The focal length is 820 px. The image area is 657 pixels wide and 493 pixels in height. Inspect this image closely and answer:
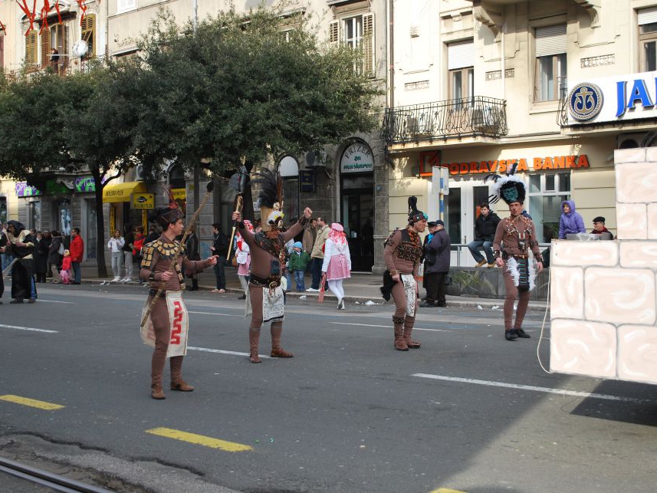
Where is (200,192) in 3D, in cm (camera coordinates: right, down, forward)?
(-491, -206, 3160)

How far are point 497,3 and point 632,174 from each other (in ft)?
58.8

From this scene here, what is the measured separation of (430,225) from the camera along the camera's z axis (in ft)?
54.3

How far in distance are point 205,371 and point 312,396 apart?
1847 millimetres

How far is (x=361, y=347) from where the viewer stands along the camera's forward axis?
10.5 metres

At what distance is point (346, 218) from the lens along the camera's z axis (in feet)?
89.5

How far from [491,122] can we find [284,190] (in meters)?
8.21

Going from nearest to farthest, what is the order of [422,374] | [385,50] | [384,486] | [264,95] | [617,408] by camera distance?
[384,486] < [617,408] < [422,374] < [264,95] < [385,50]

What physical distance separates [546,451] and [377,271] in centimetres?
1992

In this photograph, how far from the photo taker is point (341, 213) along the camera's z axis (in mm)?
27269

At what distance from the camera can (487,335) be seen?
1169 cm

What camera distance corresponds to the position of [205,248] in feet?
102

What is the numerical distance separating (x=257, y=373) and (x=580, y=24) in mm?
16458

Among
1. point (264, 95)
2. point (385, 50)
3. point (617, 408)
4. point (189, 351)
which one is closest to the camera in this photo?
point (617, 408)

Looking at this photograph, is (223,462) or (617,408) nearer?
(223,462)

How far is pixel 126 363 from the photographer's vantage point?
9502mm

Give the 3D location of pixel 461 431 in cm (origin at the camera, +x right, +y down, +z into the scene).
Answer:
(101, 141, 631)

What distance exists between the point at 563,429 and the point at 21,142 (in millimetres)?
23936

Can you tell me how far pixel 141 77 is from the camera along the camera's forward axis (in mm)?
21752

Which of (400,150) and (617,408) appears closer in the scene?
(617,408)

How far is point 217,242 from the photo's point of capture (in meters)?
21.3

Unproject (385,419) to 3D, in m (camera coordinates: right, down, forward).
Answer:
(0.46, 1.40, 6.71)

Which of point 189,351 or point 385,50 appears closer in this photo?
point 189,351
